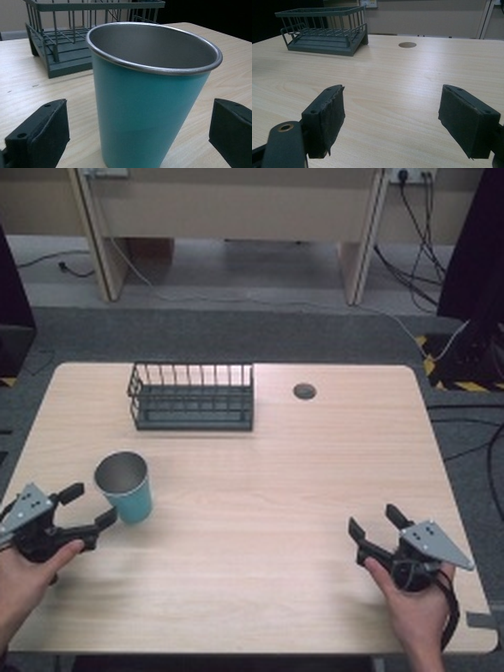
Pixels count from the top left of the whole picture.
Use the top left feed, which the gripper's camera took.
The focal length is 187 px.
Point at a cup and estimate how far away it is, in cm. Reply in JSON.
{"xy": [145, 99], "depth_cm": 10.3}
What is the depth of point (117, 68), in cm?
9.6
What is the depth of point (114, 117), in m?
0.121
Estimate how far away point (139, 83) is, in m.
0.097
